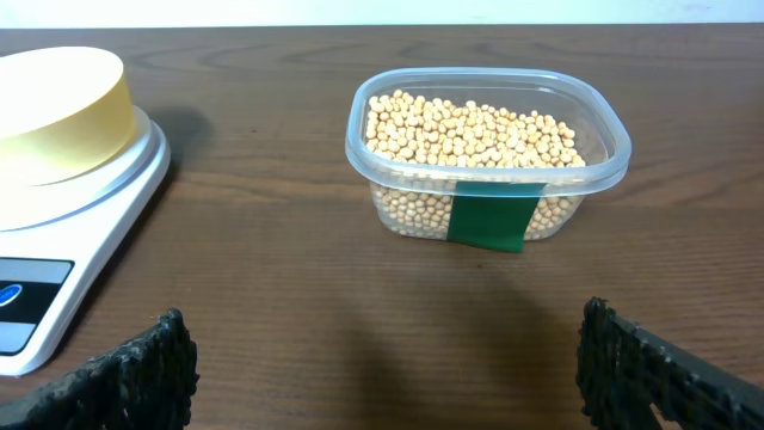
In order to align with the scale at [69, 220], should the arm translate left or right? Left.
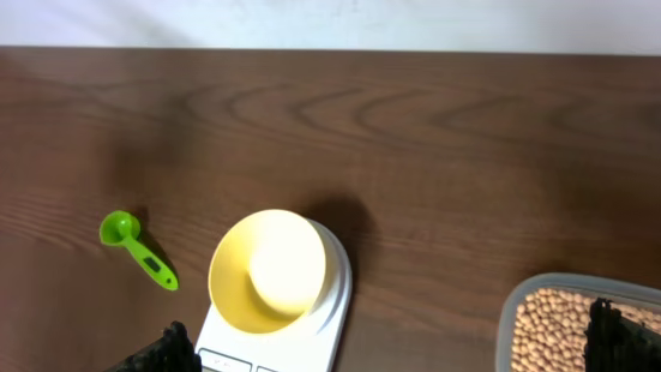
In order to align with the yellow bowl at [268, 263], should the arm translate left or right? Left.
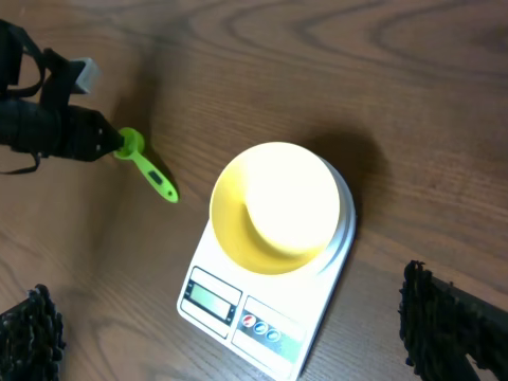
In order to align with the bright green plastic scoop, should the arm translate left or right? Left.
